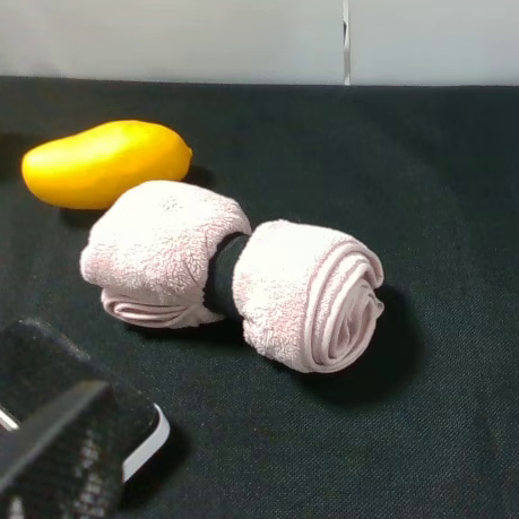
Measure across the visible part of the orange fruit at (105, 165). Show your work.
Actual size: about 11.6 cm
Opposite edges: (30, 190), (183, 140)
Size in pixels = sqrt((183 - 30)^2 + (190 - 140)^2) = 161 px
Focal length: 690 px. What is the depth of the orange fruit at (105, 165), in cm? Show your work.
Depth = focal length * actual size / size in pixels = 690 * 11.6 / 161 = 49.7 cm
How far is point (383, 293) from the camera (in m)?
0.483
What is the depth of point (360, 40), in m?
0.653
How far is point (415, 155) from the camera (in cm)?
58.6
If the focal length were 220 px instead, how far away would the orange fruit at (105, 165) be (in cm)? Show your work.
Depth = focal length * actual size / size in pixels = 220 * 11.6 / 161 = 15.9 cm
